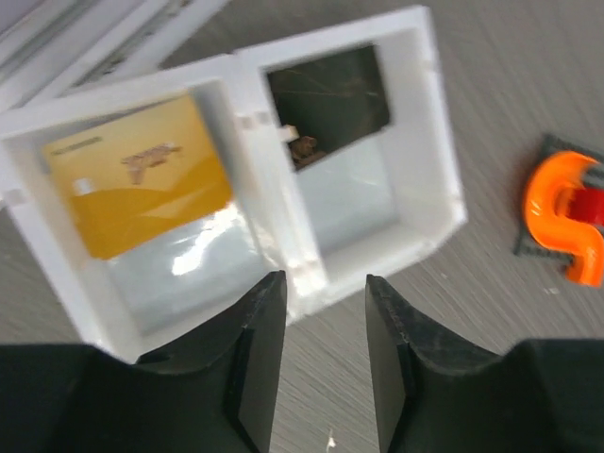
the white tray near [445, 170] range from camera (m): 0.27
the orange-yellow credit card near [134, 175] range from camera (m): 0.24
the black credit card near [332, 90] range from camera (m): 0.27
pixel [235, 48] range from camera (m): 0.28
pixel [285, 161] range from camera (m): 0.23
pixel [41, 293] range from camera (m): 0.27
